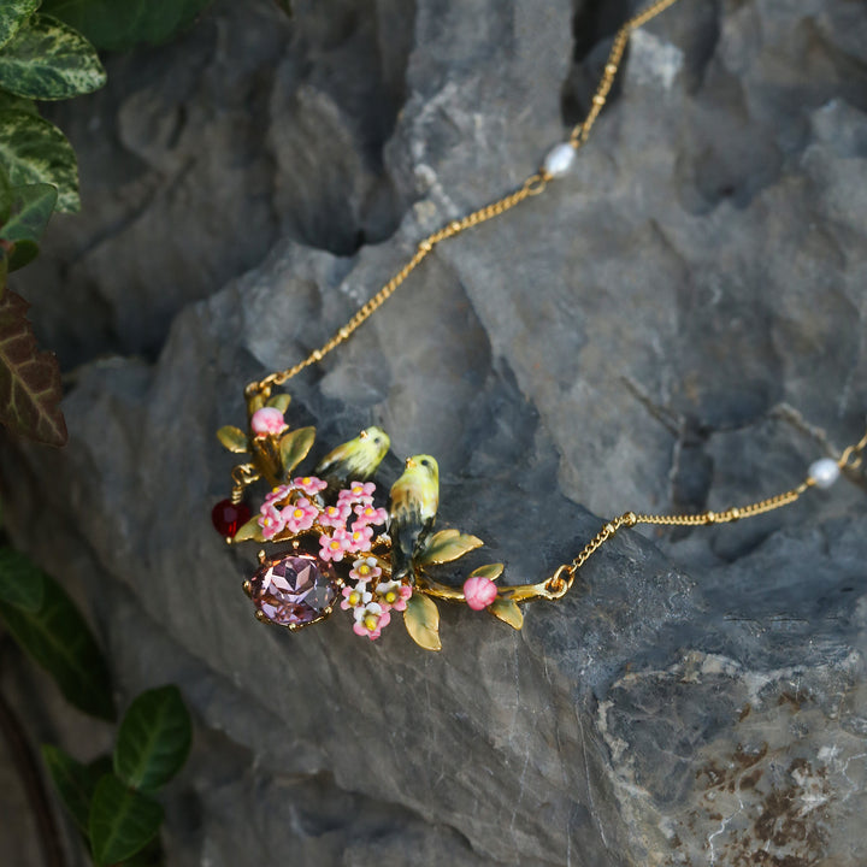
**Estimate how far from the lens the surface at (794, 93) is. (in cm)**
The surface at (794, 93) sits about 27.2 cm away.

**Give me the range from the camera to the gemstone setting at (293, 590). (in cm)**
Close to 21.9 cm.

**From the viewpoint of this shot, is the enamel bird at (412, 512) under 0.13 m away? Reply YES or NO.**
NO

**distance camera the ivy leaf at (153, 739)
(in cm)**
Around 24.4 cm.

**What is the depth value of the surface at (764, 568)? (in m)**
Close to 0.237 m.

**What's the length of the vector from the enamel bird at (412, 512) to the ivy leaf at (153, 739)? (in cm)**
6.0 cm or so.

